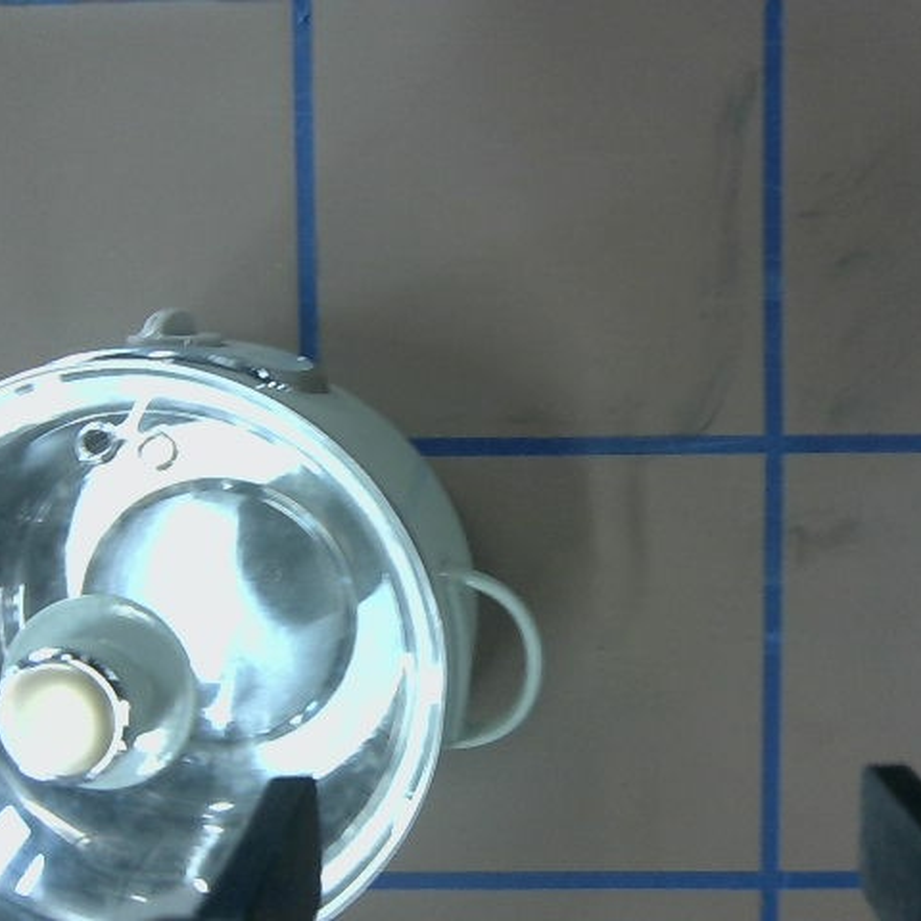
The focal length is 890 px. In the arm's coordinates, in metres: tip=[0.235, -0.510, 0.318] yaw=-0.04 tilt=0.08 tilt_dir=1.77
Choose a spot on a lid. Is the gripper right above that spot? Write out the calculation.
Lid: pixel (190, 613)
Spot straight below the gripper: (553, 560)
Error right in the image ≈ -0.169 m
Error up in the image ≈ -0.013 m
Image right, in the arm's axes = (cos(yaw), sin(yaw)) = (cos(-0.04), sin(-0.04)) = (0.999, -0.040)
Image up, in the arm's axes = (-sin(yaw), cos(yaw)) = (0.040, 0.999)
Move = error right × image right + error up × image up = -0.169 × (0.999, -0.040) + (-0.013) × (0.040, 0.999) = (-0.169, -0.006) m
Goal = tip + move = (0.235, -0.510) + (-0.169, -0.006) = (0.066, -0.516) m
Length of the move = √((-0.169)² + (-0.006)²) = 0.169 m
Lined up (within 0.02 m)? 0.169 ≥ 0.02, so no
